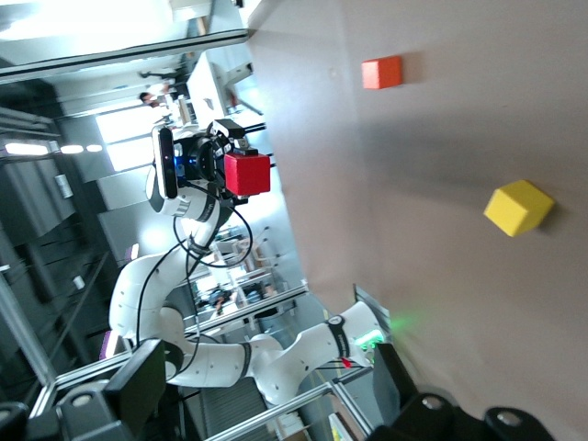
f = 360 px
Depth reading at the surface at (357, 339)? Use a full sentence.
Relative to the camera, the surface at (357, 339) sits at a depth of 40.7 inches.

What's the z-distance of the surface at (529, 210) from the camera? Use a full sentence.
Measured from the camera, the surface at (529, 210) is 17.1 inches away.

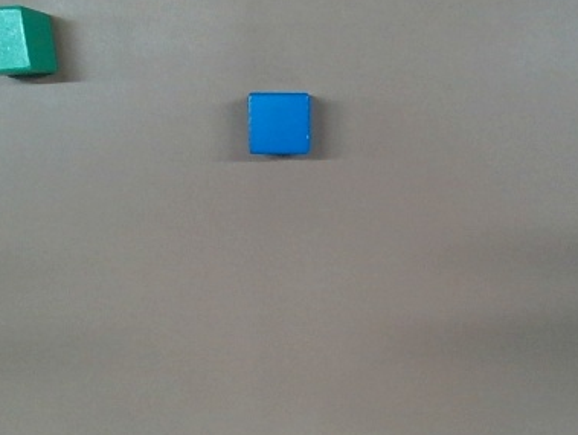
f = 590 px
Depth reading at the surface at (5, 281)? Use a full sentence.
Relative to the camera, the surface at (5, 281) sits at a depth of 23.2 inches.

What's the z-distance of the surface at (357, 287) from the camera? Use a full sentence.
Measured from the camera, the surface at (357, 287) is 22.4 inches away.

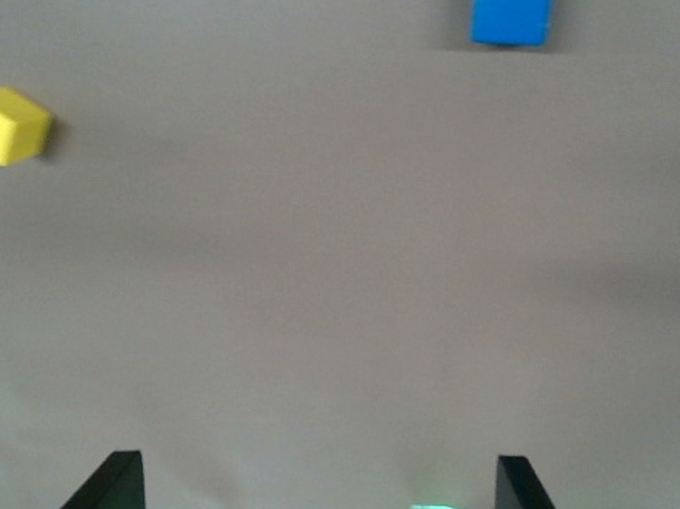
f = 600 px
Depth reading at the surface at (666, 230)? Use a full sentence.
Relative to the camera, the surface at (666, 230) sits at a depth of 19.3 inches.

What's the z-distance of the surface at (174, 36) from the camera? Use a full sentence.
Measured from the camera, the surface at (174, 36) is 20.8 inches away.

